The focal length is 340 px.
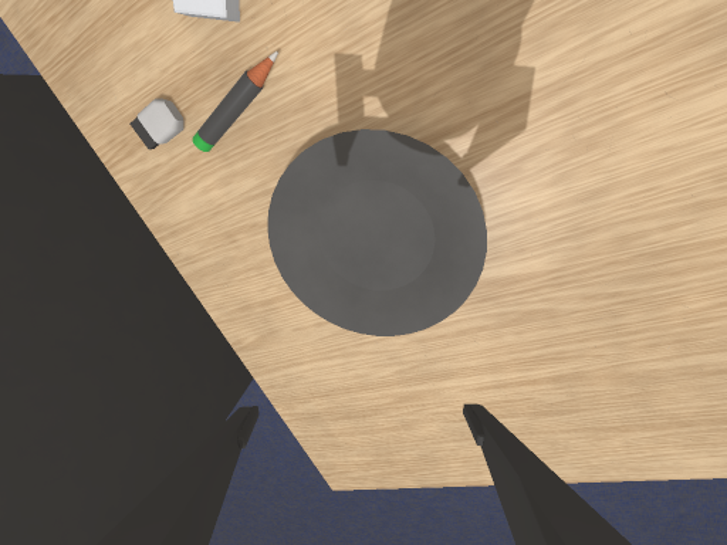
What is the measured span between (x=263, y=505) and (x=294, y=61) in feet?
8.714

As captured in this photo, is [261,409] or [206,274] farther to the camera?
[261,409]

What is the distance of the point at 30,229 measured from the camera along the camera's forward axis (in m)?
0.545

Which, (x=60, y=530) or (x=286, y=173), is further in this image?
(x=60, y=530)

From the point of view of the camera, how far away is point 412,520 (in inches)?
75.49

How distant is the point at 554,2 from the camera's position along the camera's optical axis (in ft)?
0.652

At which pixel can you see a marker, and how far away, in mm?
(233, 105), 252 mm

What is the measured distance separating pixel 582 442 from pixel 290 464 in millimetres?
1921

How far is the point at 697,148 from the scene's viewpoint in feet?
0.710

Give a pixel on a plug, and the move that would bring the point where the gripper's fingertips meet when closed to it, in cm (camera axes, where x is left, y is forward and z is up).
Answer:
(158, 122), offset (16.2, 14.8, 16.8)

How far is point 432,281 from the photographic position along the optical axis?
29.2 cm

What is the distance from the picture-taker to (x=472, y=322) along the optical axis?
1.027ft

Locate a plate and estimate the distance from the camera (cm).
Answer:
(376, 233), 28.7 cm

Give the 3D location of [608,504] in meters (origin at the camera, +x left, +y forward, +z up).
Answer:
(-1.089, 1.516, -1.032)

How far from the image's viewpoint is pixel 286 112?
26.1 cm

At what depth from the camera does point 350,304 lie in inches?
12.52

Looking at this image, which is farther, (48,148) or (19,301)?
(48,148)

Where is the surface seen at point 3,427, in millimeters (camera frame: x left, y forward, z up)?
(485, 460, -210)

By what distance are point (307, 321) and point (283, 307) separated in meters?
0.029

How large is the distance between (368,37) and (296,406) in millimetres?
389
